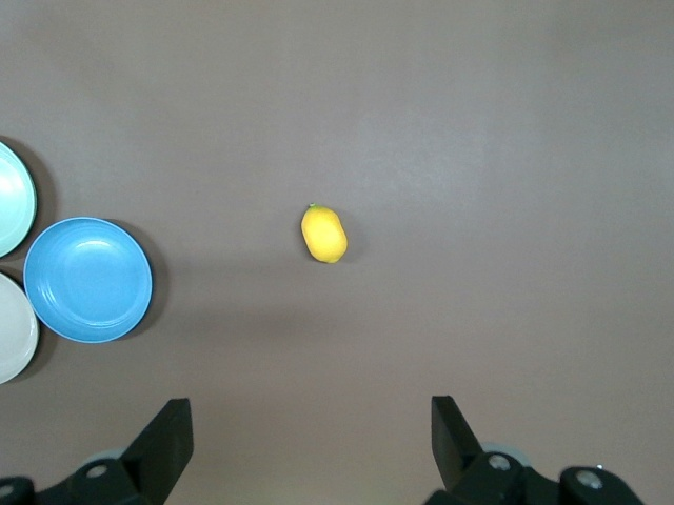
Q1. Determine the vertical component, in the gripper camera image, of the lemon's offset from the gripper's pointing line. Answer in mm.
A1. Up: 40 mm

Q2. What's the approach-axis offset to the lemon from the fingertips, in mm?
A2. 421 mm

